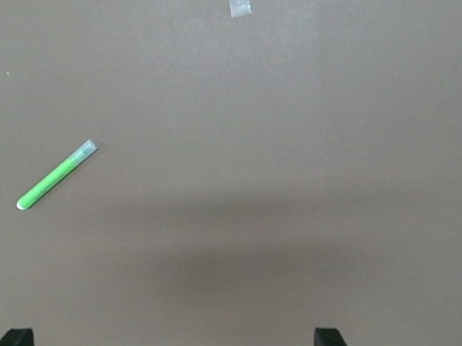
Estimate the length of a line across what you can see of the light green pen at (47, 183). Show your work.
Actual span ≈ 13.5 cm
Opposite edges: (19, 208), (95, 143)
Span in pixels = √((95 − 19)² + (208 − 143)²) = 100 px
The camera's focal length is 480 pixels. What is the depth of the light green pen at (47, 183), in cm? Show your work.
Distance from the camera = focal length × actual span ÷ span in pixels = 480 × 13.5 ÷ 100 = 64.8 cm
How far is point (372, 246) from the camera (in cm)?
58.8
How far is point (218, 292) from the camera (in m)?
0.62
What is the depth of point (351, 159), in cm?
57.4
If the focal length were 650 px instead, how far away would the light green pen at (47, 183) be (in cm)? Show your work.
Distance from the camera = focal length × actual span ÷ span in pixels = 650 × 13.5 ÷ 100 = 87.8 cm
